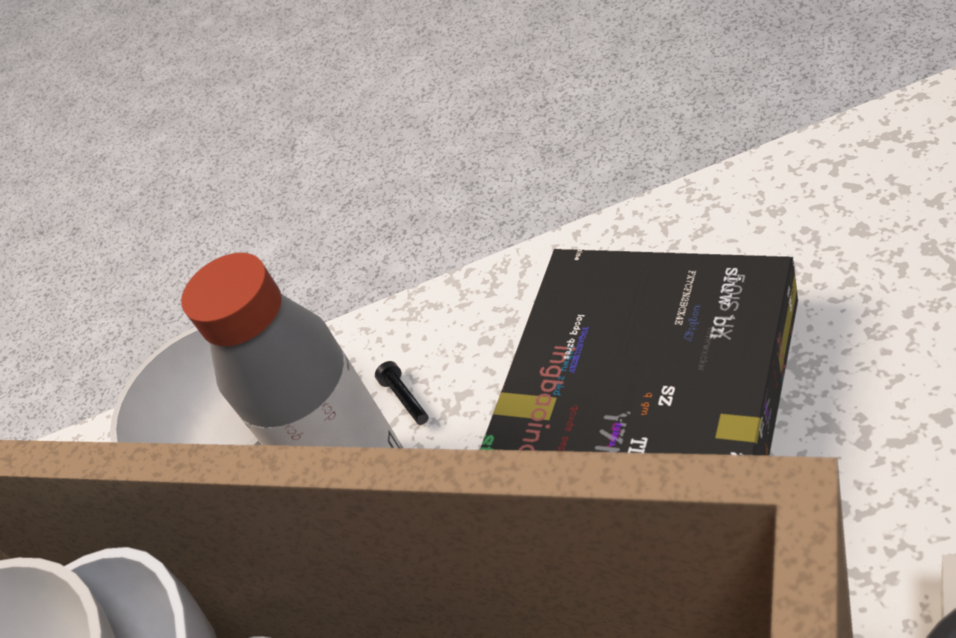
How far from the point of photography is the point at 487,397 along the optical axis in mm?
442

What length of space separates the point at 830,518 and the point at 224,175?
188.8 centimetres

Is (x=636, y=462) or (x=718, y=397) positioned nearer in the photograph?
(x=636, y=462)

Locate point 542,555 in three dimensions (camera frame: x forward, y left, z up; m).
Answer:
(0.286, -0.018, -0.065)

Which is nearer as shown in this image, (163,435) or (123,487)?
(123,487)

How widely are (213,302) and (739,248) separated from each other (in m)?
0.232

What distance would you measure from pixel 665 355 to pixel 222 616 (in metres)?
0.190

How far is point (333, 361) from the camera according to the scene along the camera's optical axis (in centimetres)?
36.7

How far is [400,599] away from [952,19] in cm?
165.7

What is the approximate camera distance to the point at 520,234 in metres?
1.652

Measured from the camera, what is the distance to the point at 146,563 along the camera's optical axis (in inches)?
11.57

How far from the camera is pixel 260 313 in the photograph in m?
0.340

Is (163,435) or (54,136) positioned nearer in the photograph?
(163,435)

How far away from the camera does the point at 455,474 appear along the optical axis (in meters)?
0.272

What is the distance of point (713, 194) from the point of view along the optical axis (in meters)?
0.480

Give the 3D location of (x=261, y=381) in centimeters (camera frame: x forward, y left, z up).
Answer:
(35.1, 7.3, -2.1)

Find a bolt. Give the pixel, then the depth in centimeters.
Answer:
(393,380), 45.4 centimeters

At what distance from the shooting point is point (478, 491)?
10.48 inches
